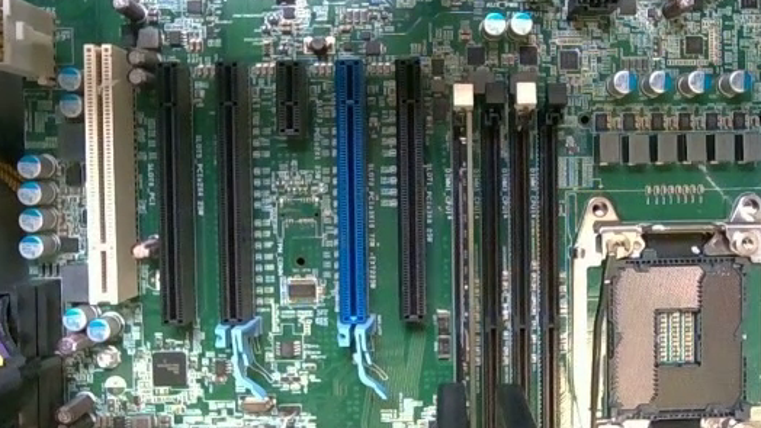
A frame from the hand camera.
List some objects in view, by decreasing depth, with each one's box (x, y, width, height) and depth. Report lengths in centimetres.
black memory slot: [450, 115, 26, 267], 20.4 cm
black expansion slot: [215, 62, 39, 262], 19.7 cm
black expansion slot: [395, 58, 31, 266], 19.6 cm
black memory slot: [510, 109, 24, 293], 19.6 cm
blue expansion slot: [335, 58, 34, 289], 19.5 cm
black expansion slot: [155, 62, 41, 263], 19.5 cm
black expansion slot: [276, 61, 33, 78], 19.4 cm
white expansion slot: [84, 45, 54, 258], 18.7 cm
white plastic connector: [514, 81, 23, 31], 18.7 cm
white plastic connector: [452, 83, 23, 27], 18.6 cm

